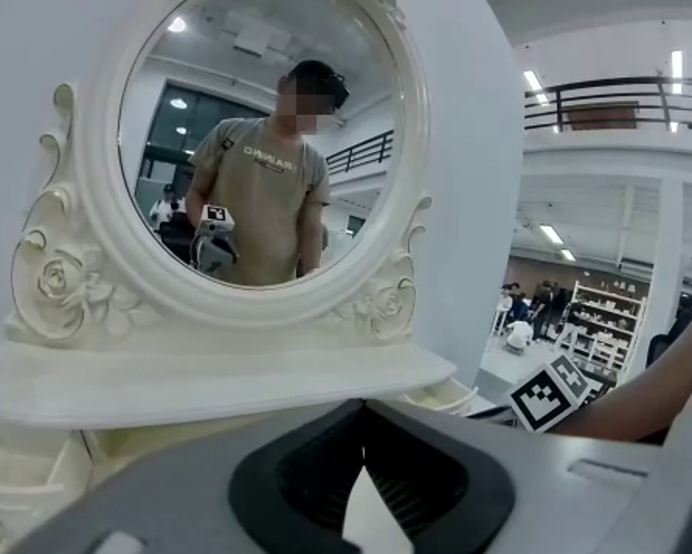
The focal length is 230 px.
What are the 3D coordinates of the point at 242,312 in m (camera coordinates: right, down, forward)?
(-0.143, 0.049, 0.311)

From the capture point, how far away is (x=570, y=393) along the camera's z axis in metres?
0.17

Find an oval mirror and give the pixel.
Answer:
(255, 143)

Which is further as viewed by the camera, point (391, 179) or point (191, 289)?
point (391, 179)

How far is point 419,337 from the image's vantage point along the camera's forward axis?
57.0 cm

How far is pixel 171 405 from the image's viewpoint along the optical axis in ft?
0.64

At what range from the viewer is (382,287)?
1.449ft

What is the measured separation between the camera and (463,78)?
48.9 cm

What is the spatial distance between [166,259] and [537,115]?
4021mm

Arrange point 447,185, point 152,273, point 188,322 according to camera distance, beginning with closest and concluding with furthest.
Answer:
point 152,273 < point 188,322 < point 447,185

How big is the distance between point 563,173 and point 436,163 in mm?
2959

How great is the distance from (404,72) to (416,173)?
21.9cm

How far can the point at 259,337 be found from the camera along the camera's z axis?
341mm

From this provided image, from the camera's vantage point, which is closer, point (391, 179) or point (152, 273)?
point (152, 273)

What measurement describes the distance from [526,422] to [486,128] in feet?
2.56

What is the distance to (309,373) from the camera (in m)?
0.33

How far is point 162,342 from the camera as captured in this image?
0.27 meters

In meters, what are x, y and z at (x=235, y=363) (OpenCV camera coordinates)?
(-0.160, 0.123, 0.309)
